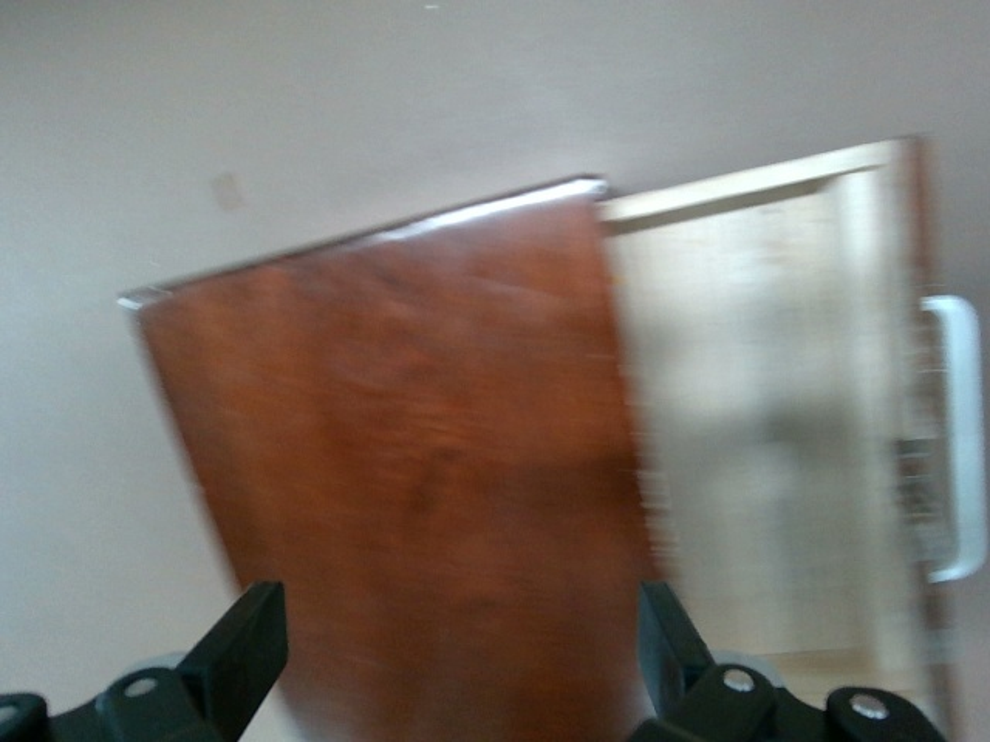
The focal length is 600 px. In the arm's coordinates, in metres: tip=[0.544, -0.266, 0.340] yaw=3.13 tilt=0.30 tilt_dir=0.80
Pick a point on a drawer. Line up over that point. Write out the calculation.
Drawer: pixel (760, 419)
Going straight down, the gripper lands at: (536, 421)
Error right in the image ≈ 0.122 m
Error up in the image ≈ -0.026 m
Image right, in the arm's axes = (cos(yaw), sin(yaw)) = (cos(3.13), sin(3.13)) = (-1.000, 0.012)
Image up, in the arm's axes = (-sin(yaw), cos(yaw)) = (-0.012, -1.000)
Move = error right * image right + error up * image up = 0.122 * (-1.000, 0.012) + (-0.026) * (-0.012, -1.000) = (-0.122, 0.027) m
Target = tip + move = (0.544, -0.266) + (-0.122, 0.027) = (0.422, -0.239) m
Distance to move = sqrt((-0.122)^2 + 0.027^2) = 0.125 m
Lined up before moving (within 0.02 m)? 0.125 >= 0.02, so no
